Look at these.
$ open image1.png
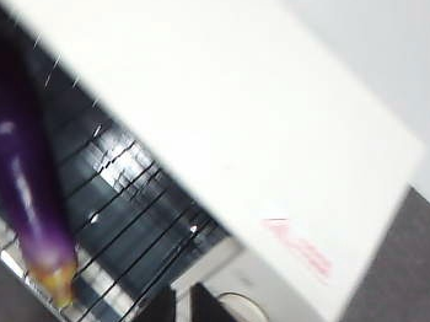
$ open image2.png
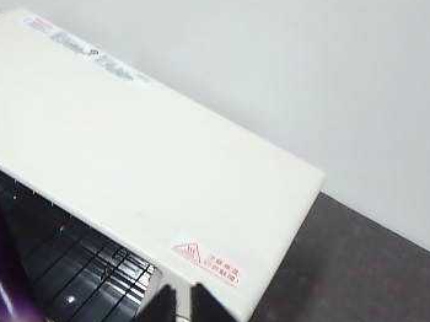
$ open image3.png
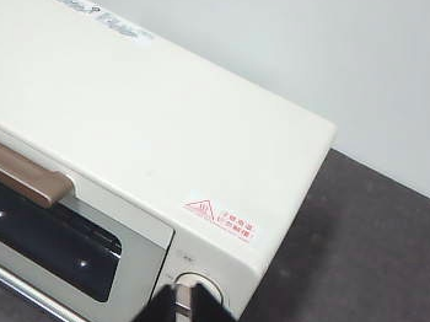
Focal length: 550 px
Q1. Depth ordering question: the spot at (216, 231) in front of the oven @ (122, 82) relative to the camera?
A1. Yep

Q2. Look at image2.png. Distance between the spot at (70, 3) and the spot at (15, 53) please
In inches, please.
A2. 15.9

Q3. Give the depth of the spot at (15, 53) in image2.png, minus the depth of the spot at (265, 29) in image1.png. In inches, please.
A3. 3.4

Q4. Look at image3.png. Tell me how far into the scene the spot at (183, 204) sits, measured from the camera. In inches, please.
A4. 14.9

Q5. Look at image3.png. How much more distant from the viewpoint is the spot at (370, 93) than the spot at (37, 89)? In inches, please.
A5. 14.0

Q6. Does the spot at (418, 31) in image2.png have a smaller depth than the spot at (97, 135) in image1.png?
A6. Nope

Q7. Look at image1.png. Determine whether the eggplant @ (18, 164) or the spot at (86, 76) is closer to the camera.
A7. spot at (86, 76)

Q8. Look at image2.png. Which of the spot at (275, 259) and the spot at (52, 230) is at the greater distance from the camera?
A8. spot at (52, 230)

